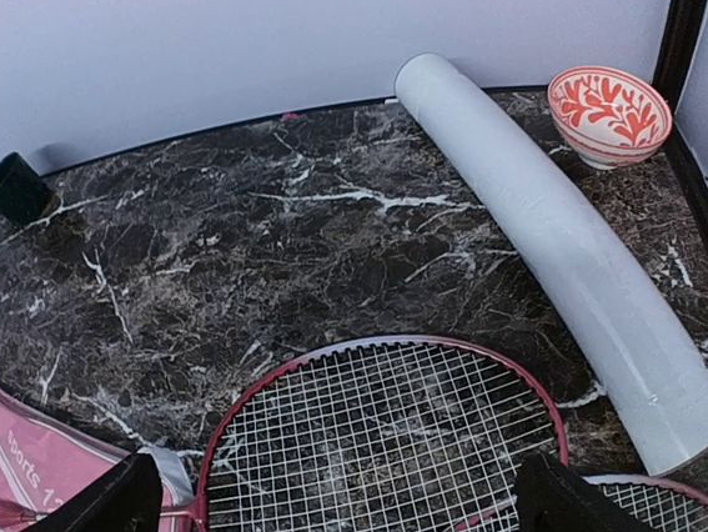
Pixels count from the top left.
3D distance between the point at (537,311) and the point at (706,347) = 14.1 cm.
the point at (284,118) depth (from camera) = 48.0 cm.
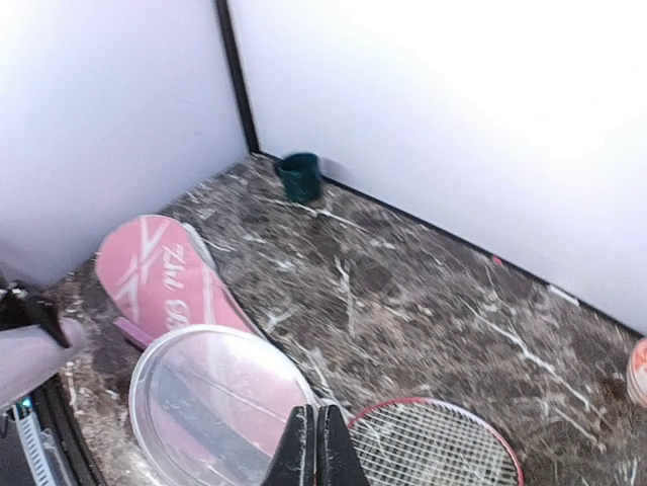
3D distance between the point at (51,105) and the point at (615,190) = 103.4 cm.
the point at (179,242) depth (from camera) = 68.5 cm.
